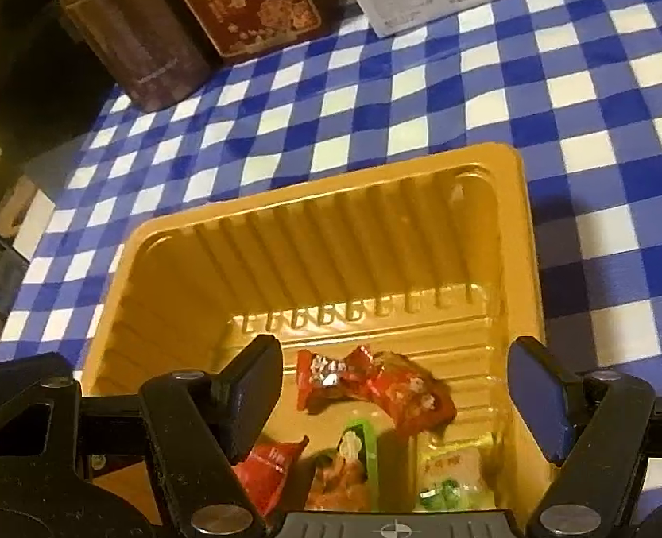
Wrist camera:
In the real scene, the spot at pixel (627, 176) and the spot at pixel (329, 504) are separated by 0.215 m, point to point.
The picture puts the spot at pixel (639, 439) at a depth of 0.071 m.
In this photo, of the spot at pixel (423, 44) and the spot at pixel (190, 286), the one closer to the camera is the spot at pixel (190, 286).
As for the spot at pixel (254, 109) and the spot at pixel (627, 176), the farther away is the spot at pixel (254, 109).
